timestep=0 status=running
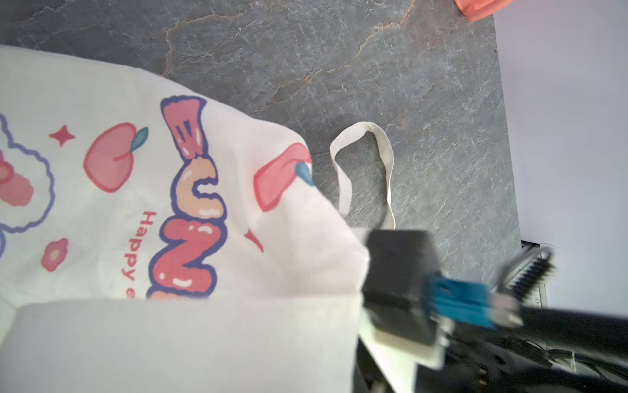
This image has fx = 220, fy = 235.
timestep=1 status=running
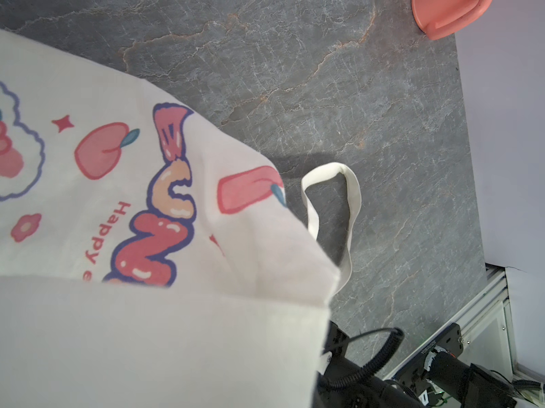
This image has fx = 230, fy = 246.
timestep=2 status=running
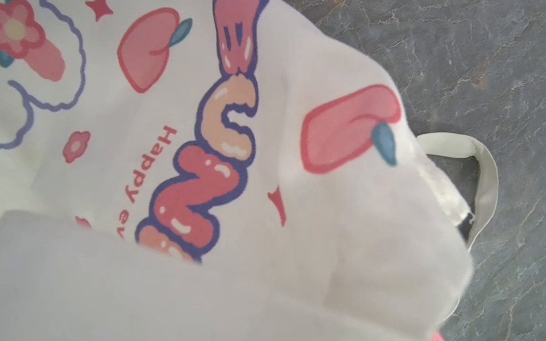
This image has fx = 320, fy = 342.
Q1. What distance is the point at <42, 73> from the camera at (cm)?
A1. 22.0 centimetres

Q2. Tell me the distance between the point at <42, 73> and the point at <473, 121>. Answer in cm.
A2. 37.7 centimetres

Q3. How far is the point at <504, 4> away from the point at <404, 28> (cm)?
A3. 14.1 centimetres

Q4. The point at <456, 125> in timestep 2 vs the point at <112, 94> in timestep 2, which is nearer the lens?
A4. the point at <112, 94> in timestep 2

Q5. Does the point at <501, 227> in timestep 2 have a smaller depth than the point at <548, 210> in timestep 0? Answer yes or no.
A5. yes

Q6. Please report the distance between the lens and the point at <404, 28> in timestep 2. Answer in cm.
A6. 29.2 centimetres

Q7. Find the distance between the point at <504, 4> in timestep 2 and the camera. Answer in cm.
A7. 32.2 centimetres

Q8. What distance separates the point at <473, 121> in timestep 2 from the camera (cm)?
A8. 32.5 centimetres

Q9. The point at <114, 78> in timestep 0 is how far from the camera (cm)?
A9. 22.4 centimetres

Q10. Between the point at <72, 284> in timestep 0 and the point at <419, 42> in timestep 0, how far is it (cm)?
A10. 55.1 centimetres

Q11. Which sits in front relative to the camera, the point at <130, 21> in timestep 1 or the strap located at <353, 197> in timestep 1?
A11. the point at <130, 21> in timestep 1

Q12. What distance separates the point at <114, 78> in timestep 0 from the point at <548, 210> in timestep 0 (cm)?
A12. 83.6 centimetres

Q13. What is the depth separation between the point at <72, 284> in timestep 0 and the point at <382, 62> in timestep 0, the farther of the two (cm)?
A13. 17.0 centimetres

